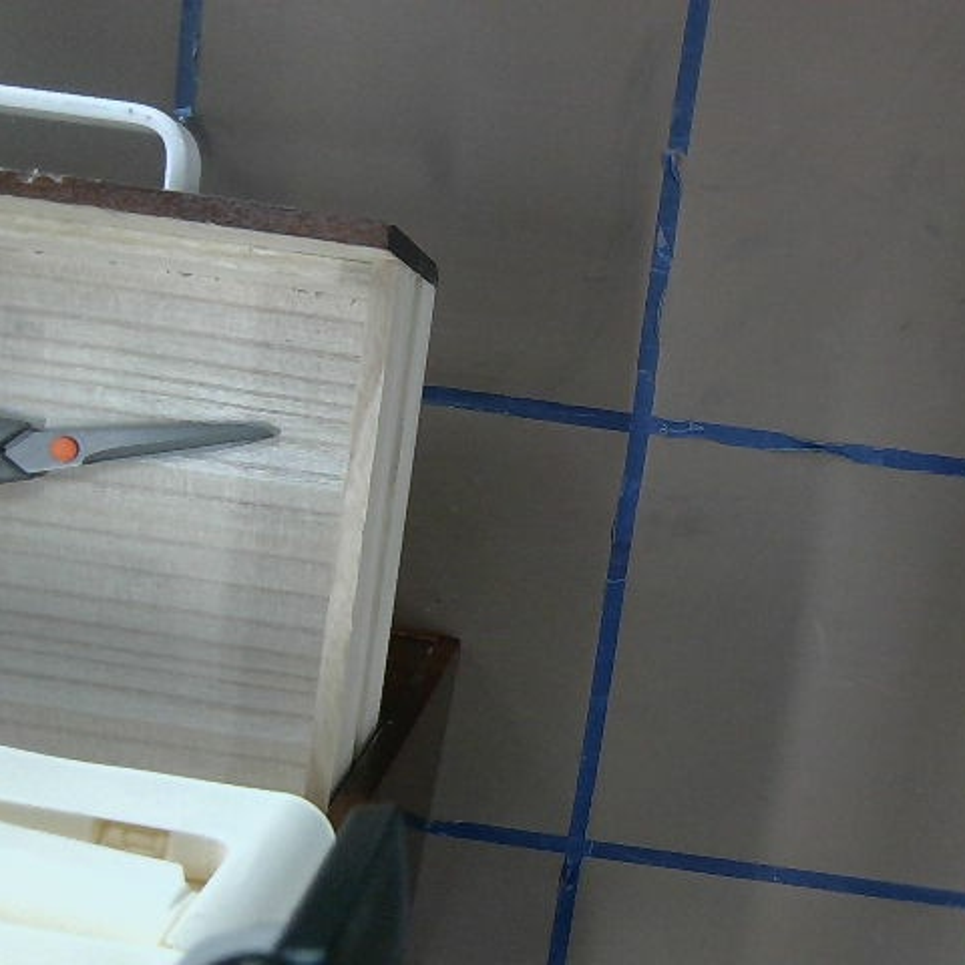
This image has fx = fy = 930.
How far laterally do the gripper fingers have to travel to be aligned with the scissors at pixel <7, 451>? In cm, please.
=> Left 25.2 cm.
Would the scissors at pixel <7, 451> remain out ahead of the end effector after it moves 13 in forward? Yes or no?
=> No.
